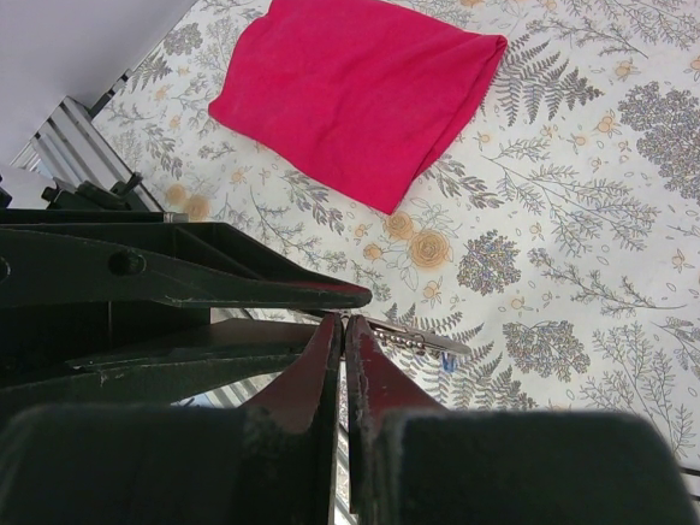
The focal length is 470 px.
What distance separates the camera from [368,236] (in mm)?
491

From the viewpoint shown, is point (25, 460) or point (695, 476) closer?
point (25, 460)

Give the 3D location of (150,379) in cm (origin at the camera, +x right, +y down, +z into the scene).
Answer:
(-6.1, 3.6, 14.4)

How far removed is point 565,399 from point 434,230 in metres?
0.192

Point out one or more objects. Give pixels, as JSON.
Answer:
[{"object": "silvery key", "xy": [422, 338]}]

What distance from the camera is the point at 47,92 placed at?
0.682m

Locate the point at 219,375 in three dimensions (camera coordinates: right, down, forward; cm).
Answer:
(-4.2, 3.6, 15.1)

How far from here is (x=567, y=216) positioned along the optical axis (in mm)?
433

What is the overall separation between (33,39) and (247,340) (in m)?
0.688

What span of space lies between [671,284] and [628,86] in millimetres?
193

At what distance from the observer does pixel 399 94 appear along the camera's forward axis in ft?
1.650

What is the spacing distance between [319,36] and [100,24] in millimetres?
353

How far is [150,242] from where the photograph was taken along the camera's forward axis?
170 mm

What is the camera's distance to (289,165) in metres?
0.544

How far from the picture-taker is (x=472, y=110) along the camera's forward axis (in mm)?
482

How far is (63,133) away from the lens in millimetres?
686

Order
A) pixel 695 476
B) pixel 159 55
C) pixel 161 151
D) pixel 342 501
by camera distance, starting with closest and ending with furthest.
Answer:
1. pixel 342 501
2. pixel 695 476
3. pixel 161 151
4. pixel 159 55

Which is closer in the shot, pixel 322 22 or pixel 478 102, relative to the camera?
pixel 478 102
